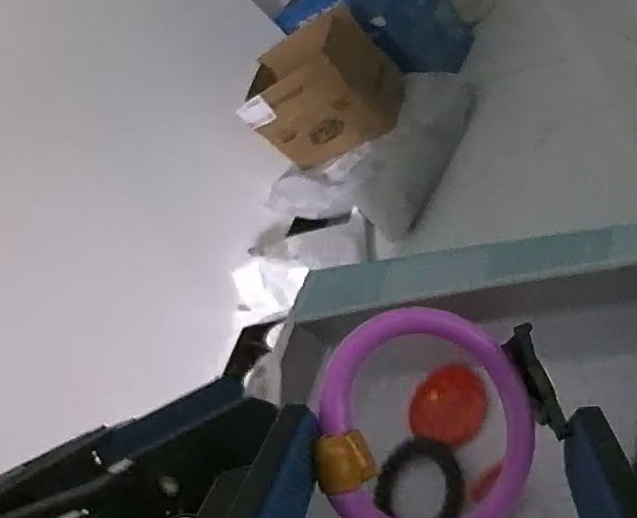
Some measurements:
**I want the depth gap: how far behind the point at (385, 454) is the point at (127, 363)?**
The point at (127, 363) is farther by 78.4 centimetres.

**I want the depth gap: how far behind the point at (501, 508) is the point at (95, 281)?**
The point at (95, 281) is farther by 91.8 centimetres.

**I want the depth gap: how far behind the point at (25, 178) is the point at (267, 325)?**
The point at (267, 325) is farther by 21.8 centimetres.

